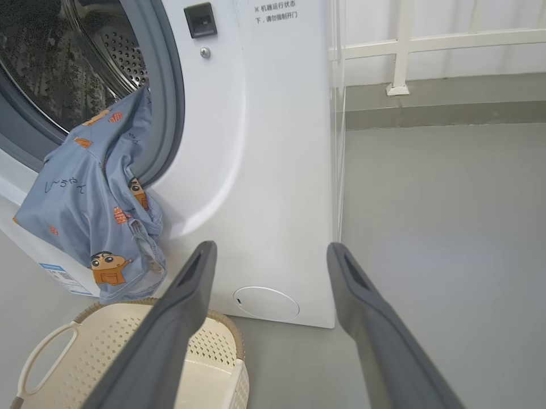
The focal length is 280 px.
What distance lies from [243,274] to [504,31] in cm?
101.2

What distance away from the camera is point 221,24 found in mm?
200

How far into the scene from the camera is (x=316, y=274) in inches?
14.00

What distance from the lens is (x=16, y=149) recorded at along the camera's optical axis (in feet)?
1.139

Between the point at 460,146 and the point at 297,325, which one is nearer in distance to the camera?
the point at 297,325

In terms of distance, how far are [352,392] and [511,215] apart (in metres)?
0.486

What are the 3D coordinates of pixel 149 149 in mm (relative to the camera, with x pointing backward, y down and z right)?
(-293, -59, -132)

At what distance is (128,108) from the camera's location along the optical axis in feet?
1.247

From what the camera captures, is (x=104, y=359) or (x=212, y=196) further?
(x=104, y=359)

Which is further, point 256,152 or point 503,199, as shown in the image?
point 503,199

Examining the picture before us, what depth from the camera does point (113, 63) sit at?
58.6 cm

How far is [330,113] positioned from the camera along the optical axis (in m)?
0.219

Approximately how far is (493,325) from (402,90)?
755mm

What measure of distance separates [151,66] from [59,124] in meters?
0.282

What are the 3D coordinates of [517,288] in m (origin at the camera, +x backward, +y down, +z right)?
(-0.459, 0.140, 0.407)

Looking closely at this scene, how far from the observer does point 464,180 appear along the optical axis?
673 millimetres

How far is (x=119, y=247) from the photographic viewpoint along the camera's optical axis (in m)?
0.318

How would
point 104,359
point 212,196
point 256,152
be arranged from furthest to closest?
point 104,359
point 212,196
point 256,152

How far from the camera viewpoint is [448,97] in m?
0.869

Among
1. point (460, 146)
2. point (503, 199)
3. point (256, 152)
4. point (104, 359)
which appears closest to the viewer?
point (256, 152)

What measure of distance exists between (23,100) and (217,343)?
45.4cm

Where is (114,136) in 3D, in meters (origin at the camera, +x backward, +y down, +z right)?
(-0.342, -0.087, -0.199)

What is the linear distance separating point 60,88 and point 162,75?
14.66 inches
